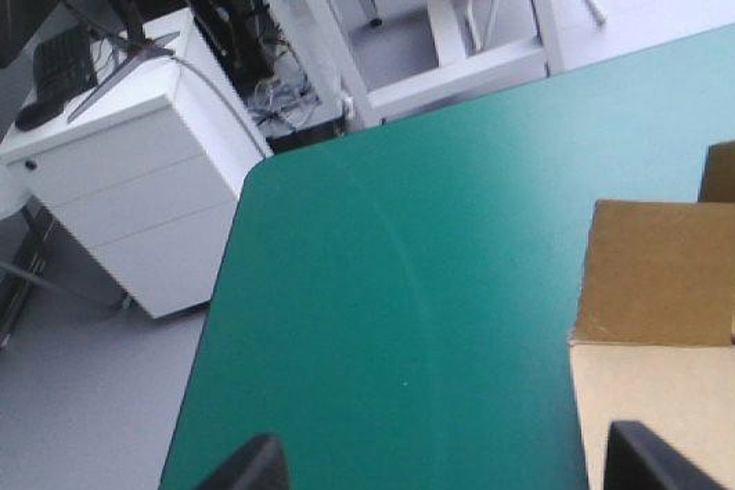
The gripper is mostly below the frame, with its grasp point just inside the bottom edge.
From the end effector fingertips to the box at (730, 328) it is 31.7 cm.
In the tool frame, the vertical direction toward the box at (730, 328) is down.
